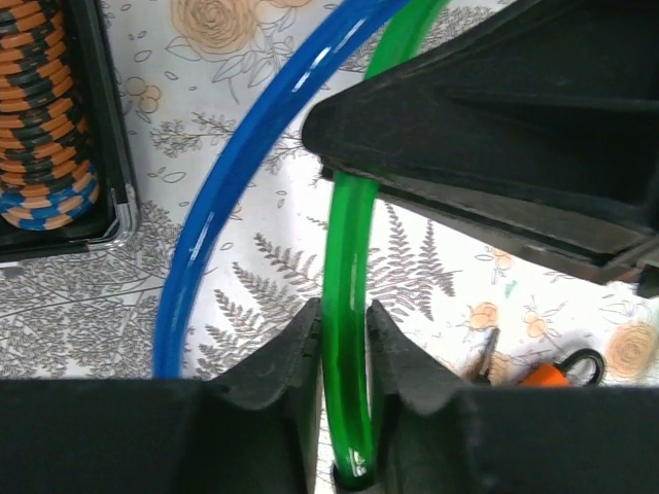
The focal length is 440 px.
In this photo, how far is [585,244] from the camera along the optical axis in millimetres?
92

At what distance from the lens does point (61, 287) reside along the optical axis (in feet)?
0.754

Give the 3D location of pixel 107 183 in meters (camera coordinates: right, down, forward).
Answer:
(-0.095, -0.027, 0.193)

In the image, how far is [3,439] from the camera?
33 mm

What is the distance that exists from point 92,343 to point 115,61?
143 mm

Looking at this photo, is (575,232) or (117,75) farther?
(117,75)

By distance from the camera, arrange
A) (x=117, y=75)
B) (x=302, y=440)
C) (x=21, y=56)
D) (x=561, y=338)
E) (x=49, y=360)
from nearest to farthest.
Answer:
(x=302, y=440), (x=21, y=56), (x=117, y=75), (x=49, y=360), (x=561, y=338)

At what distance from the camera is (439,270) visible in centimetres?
25.6

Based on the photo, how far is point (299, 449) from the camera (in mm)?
66

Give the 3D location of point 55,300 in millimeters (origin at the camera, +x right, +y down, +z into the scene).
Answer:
(-140, 27, 231)

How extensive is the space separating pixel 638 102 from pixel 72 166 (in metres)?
0.196

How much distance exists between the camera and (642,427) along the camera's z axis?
0.102 ft

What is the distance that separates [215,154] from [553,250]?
17.1 cm

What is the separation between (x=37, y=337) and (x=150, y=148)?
0.115 meters

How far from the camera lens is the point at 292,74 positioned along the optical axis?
120 millimetres

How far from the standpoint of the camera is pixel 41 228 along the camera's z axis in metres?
0.186

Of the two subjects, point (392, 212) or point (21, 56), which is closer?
point (21, 56)
